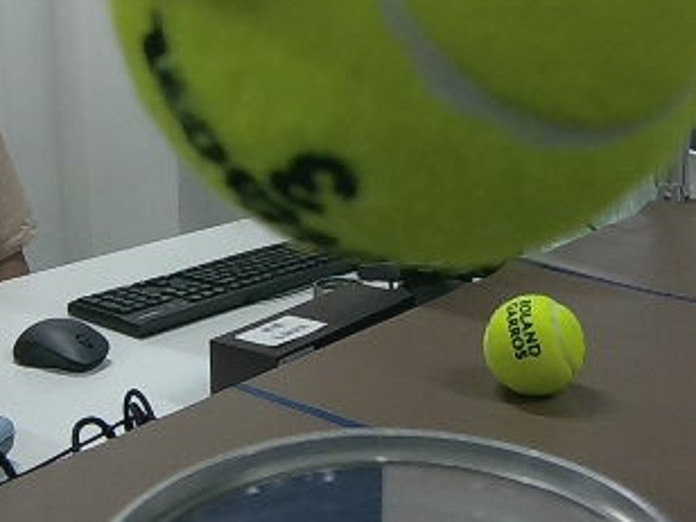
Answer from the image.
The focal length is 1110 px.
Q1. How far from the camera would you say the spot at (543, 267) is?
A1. ~1.094 m

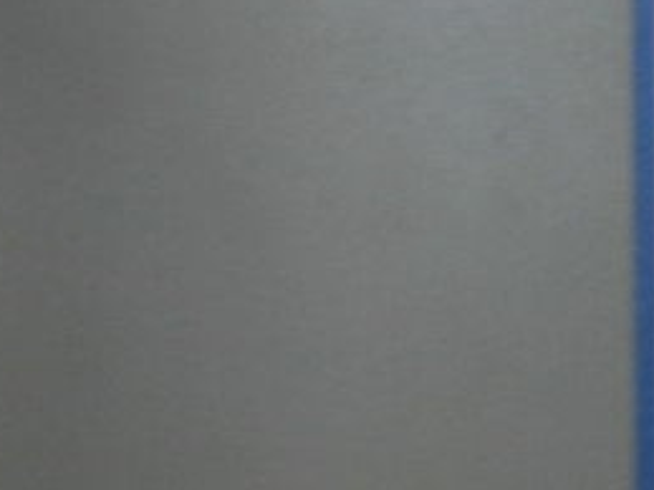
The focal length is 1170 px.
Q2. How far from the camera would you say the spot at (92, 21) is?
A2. ~0.476 m

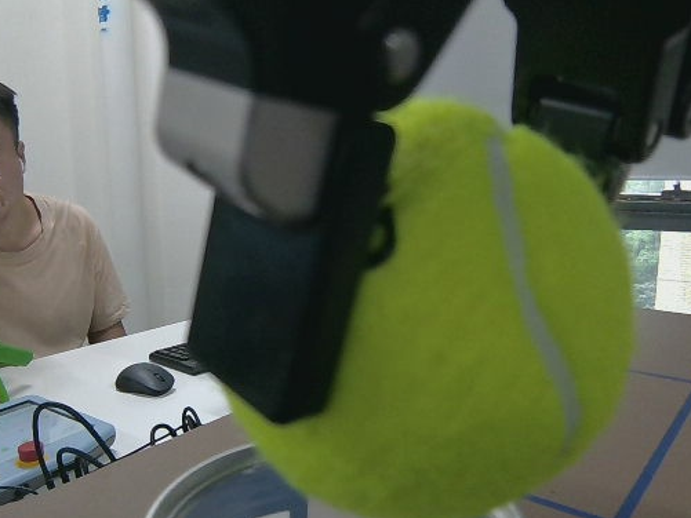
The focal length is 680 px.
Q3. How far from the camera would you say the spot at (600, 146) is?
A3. ~0.241 m

